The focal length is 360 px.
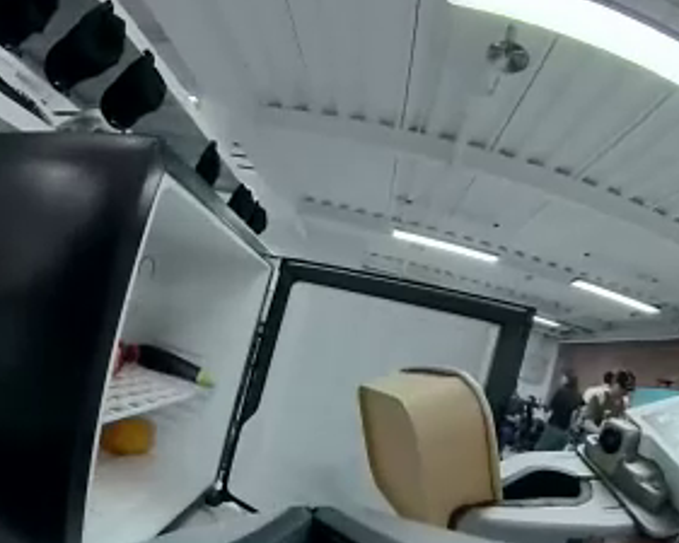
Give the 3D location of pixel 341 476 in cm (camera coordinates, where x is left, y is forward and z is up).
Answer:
(-0.7, 50.9, -31.8)

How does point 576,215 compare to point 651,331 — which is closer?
point 576,215

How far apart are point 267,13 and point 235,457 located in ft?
8.249

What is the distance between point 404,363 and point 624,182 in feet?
10.604

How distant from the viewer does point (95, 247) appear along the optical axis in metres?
0.258

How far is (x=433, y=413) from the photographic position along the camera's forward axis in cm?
19.1

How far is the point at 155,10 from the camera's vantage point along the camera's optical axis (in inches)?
70.09

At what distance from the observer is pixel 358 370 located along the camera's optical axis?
21.77 inches

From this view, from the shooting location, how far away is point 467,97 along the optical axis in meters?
2.454

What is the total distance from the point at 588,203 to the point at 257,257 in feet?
10.771

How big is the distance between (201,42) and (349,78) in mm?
1057

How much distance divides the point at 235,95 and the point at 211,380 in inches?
113.77

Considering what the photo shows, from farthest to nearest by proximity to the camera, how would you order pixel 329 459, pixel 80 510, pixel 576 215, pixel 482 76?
pixel 576 215
pixel 482 76
pixel 329 459
pixel 80 510

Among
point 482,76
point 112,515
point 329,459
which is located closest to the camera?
point 112,515

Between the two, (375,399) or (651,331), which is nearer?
(375,399)

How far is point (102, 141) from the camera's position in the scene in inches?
10.85

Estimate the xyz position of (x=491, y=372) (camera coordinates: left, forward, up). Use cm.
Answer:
(-21.3, 47.5, -13.5)

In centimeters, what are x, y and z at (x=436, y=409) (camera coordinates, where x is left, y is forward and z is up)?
(-5.5, 19.2, -7.6)

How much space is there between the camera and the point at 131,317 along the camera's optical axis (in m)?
0.584

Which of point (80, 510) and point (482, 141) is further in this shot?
point (482, 141)

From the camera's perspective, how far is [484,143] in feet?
9.597

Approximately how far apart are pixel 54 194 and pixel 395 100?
2840 mm

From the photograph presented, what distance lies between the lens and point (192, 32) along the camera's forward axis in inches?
82.82
